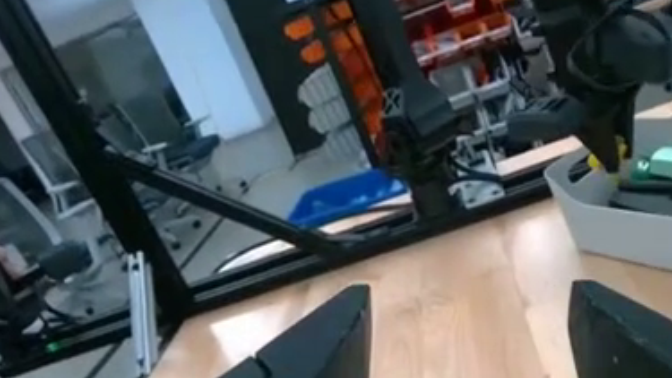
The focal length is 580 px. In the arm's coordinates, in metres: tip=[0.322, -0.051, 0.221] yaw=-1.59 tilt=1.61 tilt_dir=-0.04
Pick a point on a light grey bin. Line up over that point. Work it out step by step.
Light grey bin: at (658, 240)
Where the gripper would land: below the image
Gap right in the image ≈ 0.135 m
Gap up in the image ≈ 0.330 m
Image right, in the arm's axes = (cos(yaw), sin(yaw)) = (cos(-1.59), sin(-1.59)) = (-0.019, -1.000)
Image up, in the arm's axes = (-sin(yaw), cos(yaw)) = (1.000, -0.019)
Move = gap right × image right + gap up × image up = 0.135 × (-0.019, -1.000) + 0.330 × (1.000, -0.019) = (0.327, -0.141) m
Target = tip + move = (0.322, -0.051) + (0.327, -0.141) = (0.649, -0.192) m
Distance to move = √(0.327² + (-0.141)²) = 0.356 m
Already lined up (within 0.02 m)? 0.356 ≥ 0.02, so no
